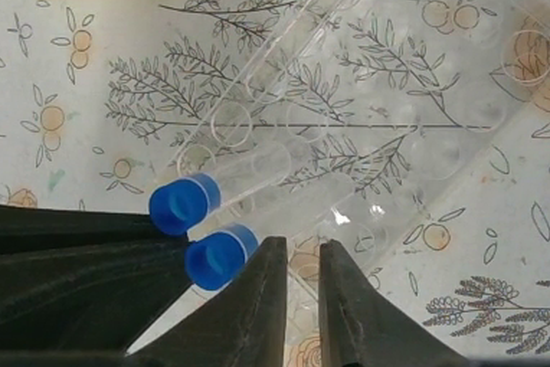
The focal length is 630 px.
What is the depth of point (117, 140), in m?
0.262
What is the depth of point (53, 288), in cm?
11.9
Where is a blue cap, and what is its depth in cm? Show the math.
Pixel: (183, 200)
Opposite edges: (154, 224), (213, 180)
Apparent size = √((213 - 154)² + (224 - 180)²) = 74 px
Actual size ≈ 1.8 cm
Depth = focal length · actual size / apparent size = 630 · 1.8 / 74 = 15.3 cm
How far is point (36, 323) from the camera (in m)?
0.120
